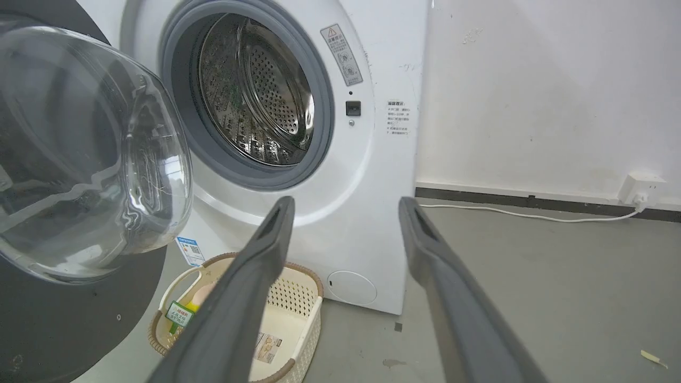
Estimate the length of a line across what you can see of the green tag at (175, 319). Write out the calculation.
Actual size ≈ 5.6 cm
Opposite edges: (169, 330), (184, 306)
Size in the image = √((184 - 169)² + (330 - 306)²) = 28 px
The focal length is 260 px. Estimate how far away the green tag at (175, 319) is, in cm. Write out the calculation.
Distance = focal length × actual size / size in the image = 260 × 5.6 / 28 = 52.0 cm
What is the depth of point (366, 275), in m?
0.54
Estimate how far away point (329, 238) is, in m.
0.51
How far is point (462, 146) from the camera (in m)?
0.85
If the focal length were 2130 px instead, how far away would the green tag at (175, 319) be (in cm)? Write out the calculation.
Distance = focal length × actual size / size in the image = 2130 × 5.6 / 28 = 426.0 cm
